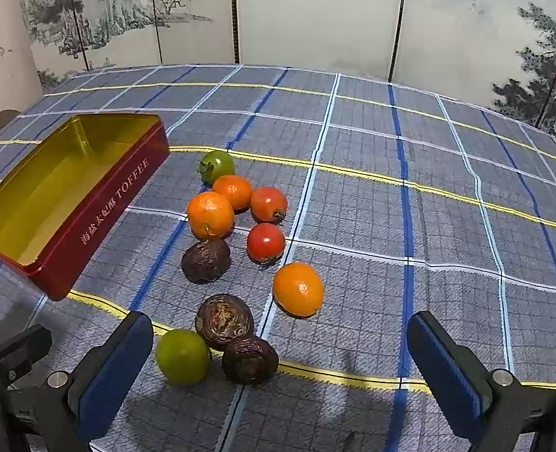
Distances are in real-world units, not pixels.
Q1. For the log: distance between the spot at pixel (109, 58) and the spot at pixel (379, 279)? A rough figure will do.
A1. 1548 mm

Q2. How far does the camera sit from the spot at pixel (133, 361)? A rough figure will do.
A2. 87 mm

Q3. Which is closest to the camera between the spot at pixel (163, 37) and the spot at pixel (71, 91)?
A3. the spot at pixel (71, 91)

Q4. Could you work out the distance between the spot at pixel (71, 91) and the spot at pixel (248, 6)? A rough figure will do.
A4. 568 mm

Q5. I want to know how far the spot at pixel (316, 157) is from the spot at pixel (133, 361). A rough figure will do.
A5. 301 mm

Q6. Verify: the spot at pixel (316, 157) has smaller depth from the camera than the spot at pixel (379, 279).
A6. no

Q7. Estimate the camera's range to the spot at pixel (248, 6). A rough figure will do.
A7. 741 mm

Q8. The spot at pixel (109, 58) is how far from the camera? A rough figure will do.
A8. 1147 mm

